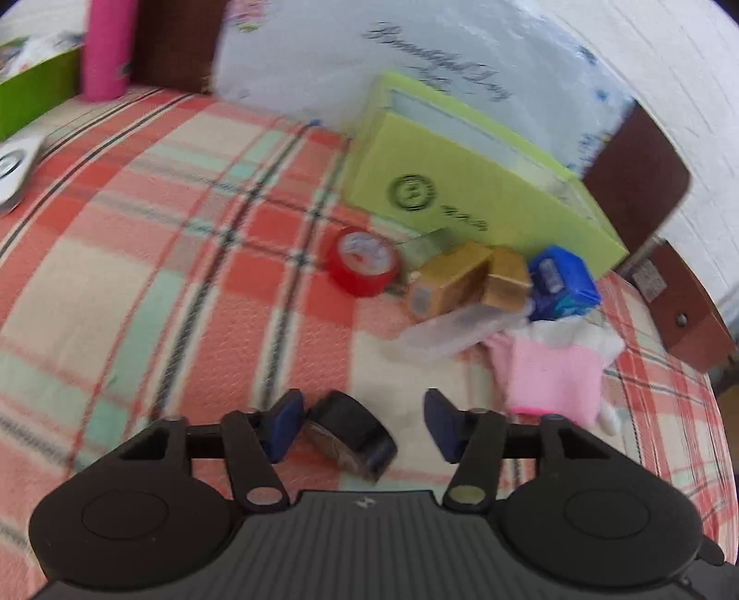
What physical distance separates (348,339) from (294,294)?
0.136 feet

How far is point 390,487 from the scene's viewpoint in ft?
0.502

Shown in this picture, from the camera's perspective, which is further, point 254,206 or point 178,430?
point 254,206

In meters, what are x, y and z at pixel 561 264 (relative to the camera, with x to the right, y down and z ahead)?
(0.164, -0.040, 0.251)

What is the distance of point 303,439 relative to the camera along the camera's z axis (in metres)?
0.153

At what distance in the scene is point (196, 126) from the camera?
0.865 feet

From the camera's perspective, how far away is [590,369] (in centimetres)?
19.1

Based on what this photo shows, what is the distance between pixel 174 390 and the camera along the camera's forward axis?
14.0cm

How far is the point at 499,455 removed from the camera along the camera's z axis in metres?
0.076

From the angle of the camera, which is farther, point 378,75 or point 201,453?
point 378,75

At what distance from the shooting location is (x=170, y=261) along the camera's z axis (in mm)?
177

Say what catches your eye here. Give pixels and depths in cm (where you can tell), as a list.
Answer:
- clear plastic case [450, 333]
- blue packet [561, 281]: 24.6 cm
- lime green open box [467, 184]: 23.9 cm
- green bin [31, 88]
- black tape roll [354, 431]: 12.7 cm
- red tape roll [362, 261]: 21.2 cm

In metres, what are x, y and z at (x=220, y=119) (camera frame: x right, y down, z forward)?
(-0.146, -0.196, 0.285)

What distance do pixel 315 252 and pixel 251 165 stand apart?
10.5 centimetres

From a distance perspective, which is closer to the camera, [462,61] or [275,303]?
[275,303]

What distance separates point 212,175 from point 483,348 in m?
0.240

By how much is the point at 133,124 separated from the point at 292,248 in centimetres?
22.1

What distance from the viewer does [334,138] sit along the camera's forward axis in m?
0.340
